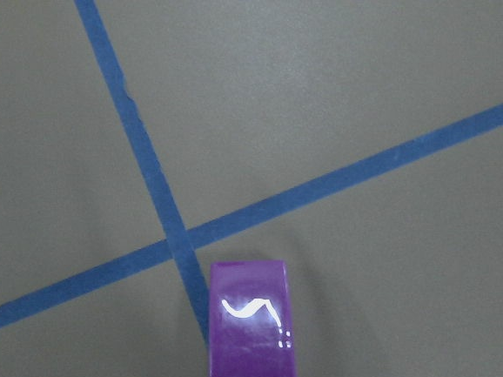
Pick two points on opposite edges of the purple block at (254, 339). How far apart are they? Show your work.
True size ≈ 3.0 cm
Edge pixels: (210, 339), (291, 339)
Size in the image = 291 - 210 = 81 px
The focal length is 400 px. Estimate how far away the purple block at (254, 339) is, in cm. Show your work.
Depth = focal length * true size / size in the image = 400 * 3.0 / 81 = 14.8 cm
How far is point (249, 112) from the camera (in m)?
0.20
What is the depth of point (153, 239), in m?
0.19
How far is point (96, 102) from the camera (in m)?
0.21
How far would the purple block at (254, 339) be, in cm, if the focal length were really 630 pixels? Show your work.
Depth = focal length * true size / size in the image = 630 * 3.0 / 81 = 23.3 cm
